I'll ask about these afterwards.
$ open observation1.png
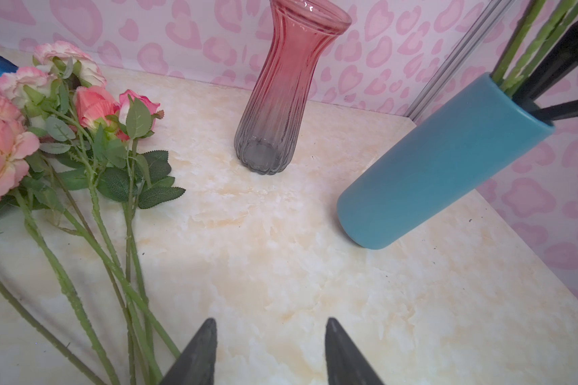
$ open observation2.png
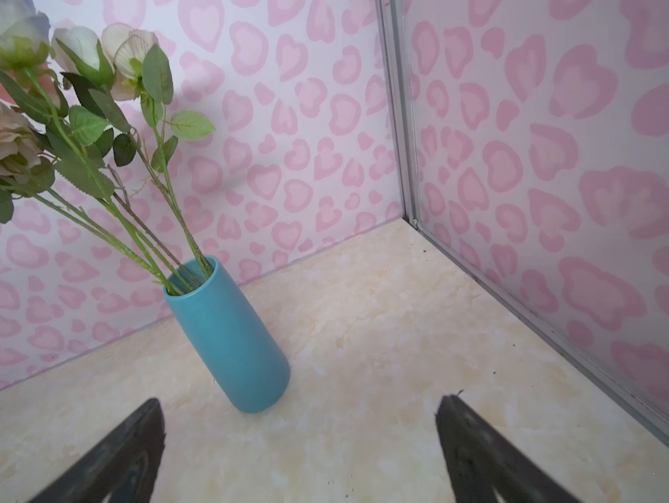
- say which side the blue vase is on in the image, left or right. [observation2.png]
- Left
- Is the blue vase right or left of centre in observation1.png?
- Right
